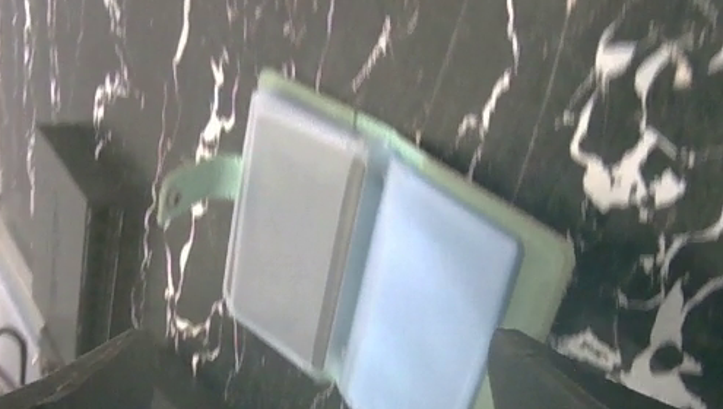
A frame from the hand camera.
**Looking at this photo, what's the depth of the point at (50, 10)?
A: 45 cm
B: 29 cm**
A: 45 cm

**How far apart are the point at (403, 155) and the point at (127, 221) in real space, point to point?
A: 2 cm
B: 5 cm
C: 25 cm
D: 12 cm**
C: 25 cm

**How far is the point at (636, 2) from where the picture was taken?
A: 7 cm
B: 15 cm
C: 3 cm**
B: 15 cm

**Is it the point at (127, 221) or the point at (403, 155) that's farther from the camera?
A: the point at (127, 221)
B: the point at (403, 155)**
A: the point at (127, 221)

**Along the viewing direction, how far away is the point at (449, 6)?
A: 10 cm
B: 19 cm**
B: 19 cm

**Depth reading at the point at (589, 325)?
A: 24 cm
B: 17 cm**
B: 17 cm

**Along the viewing direction, how far away is the point at (595, 287)?
A: 17 cm
B: 10 cm**
A: 17 cm

